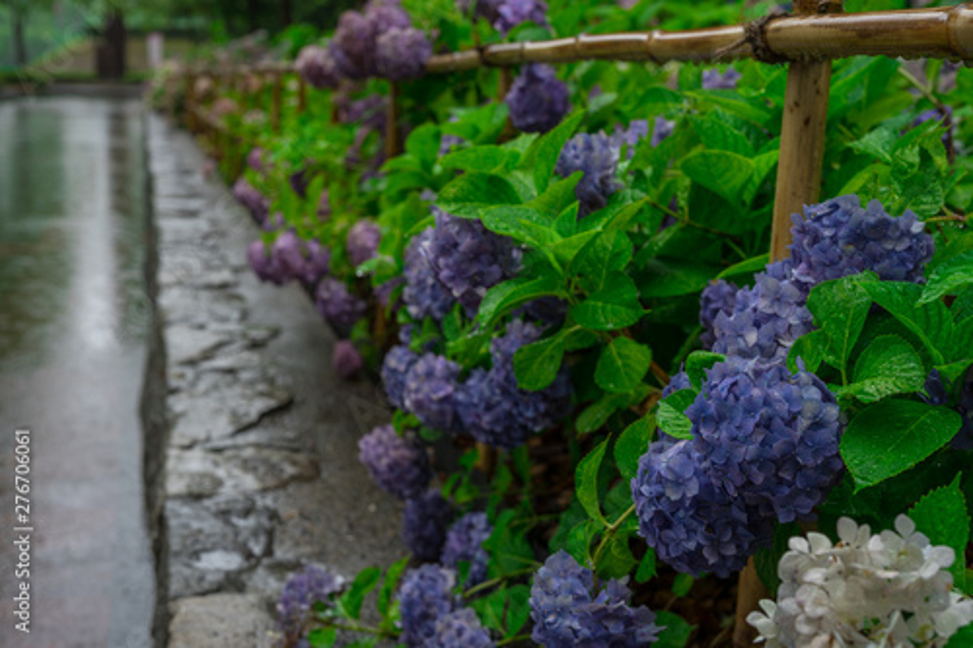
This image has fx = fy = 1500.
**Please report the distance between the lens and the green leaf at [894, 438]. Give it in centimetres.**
146.3 cm.

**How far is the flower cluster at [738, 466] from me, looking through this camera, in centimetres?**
145.2 cm.

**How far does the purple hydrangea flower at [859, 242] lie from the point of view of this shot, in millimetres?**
1586 mm.

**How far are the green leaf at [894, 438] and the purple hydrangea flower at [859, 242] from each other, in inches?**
9.2 in.

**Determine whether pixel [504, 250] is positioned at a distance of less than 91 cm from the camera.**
No.

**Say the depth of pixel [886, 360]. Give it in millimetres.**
1482 mm.

